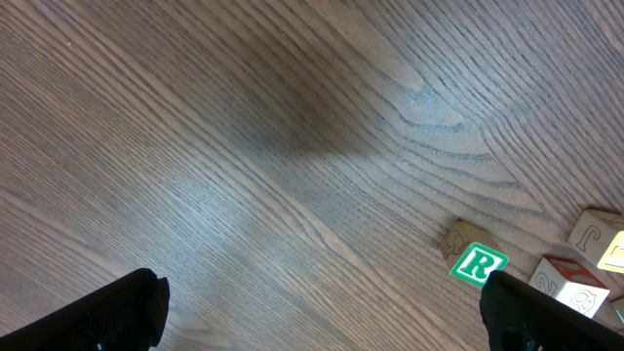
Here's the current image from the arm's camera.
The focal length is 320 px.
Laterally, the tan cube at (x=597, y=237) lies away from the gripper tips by 192 millimeters right.
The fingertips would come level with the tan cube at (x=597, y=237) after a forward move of 101 millimeters.
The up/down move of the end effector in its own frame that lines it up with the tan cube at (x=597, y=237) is 57 millimeters down.
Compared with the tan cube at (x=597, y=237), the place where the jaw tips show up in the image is lower.
